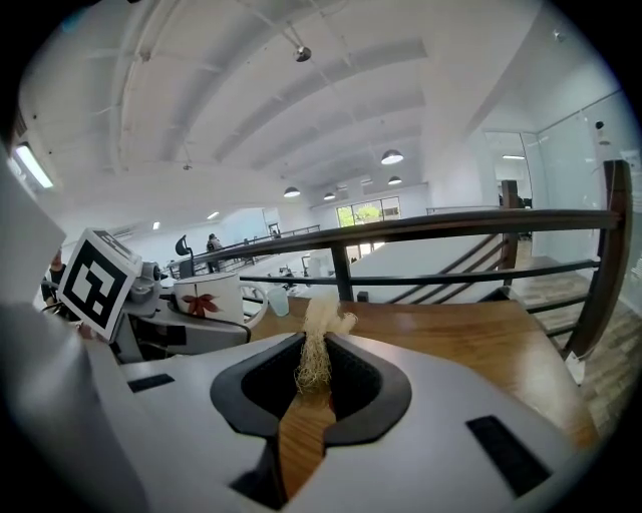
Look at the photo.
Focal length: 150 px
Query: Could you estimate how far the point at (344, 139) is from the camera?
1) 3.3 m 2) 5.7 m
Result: 1
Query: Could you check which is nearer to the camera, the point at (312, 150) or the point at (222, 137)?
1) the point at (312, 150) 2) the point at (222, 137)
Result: 2
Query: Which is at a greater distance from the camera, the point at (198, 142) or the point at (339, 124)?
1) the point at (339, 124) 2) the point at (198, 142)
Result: 1
